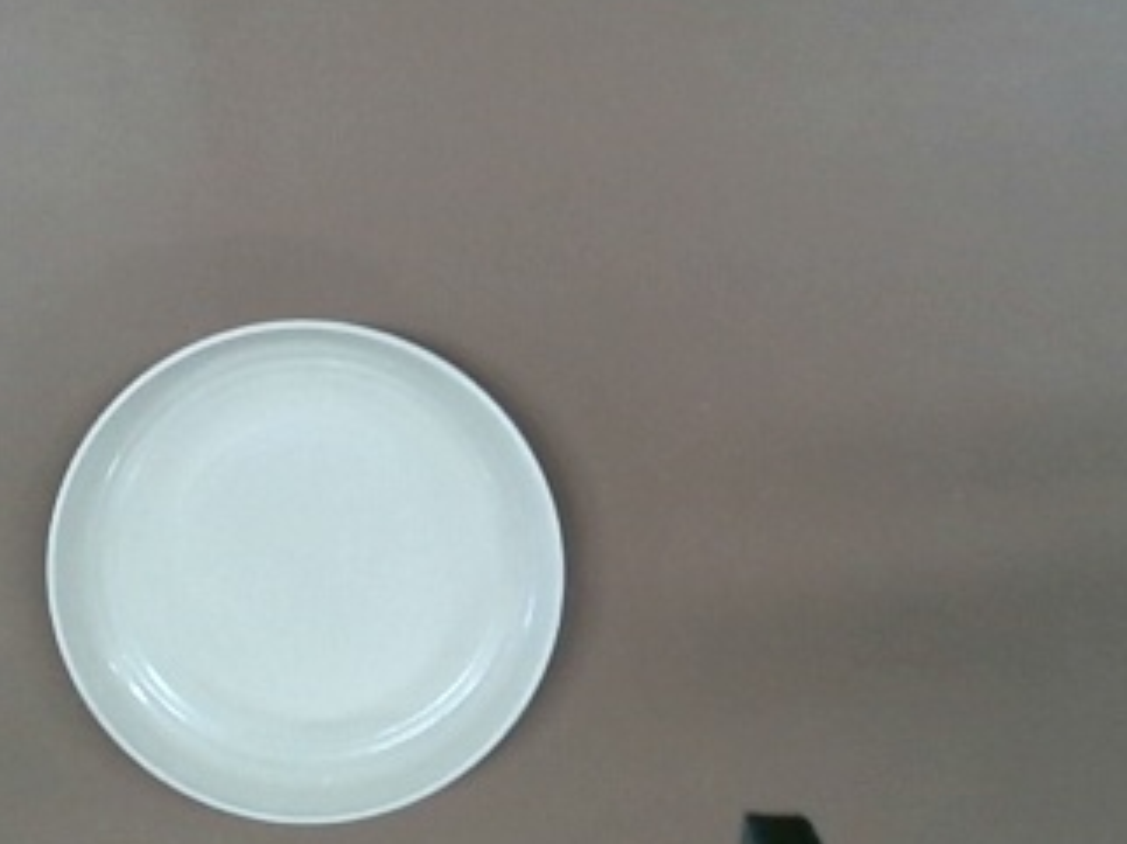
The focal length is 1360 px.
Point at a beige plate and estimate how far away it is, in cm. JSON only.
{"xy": [309, 565], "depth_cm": 54.0}
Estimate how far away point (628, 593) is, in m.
0.54
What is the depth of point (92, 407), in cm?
53.9
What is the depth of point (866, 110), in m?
0.52
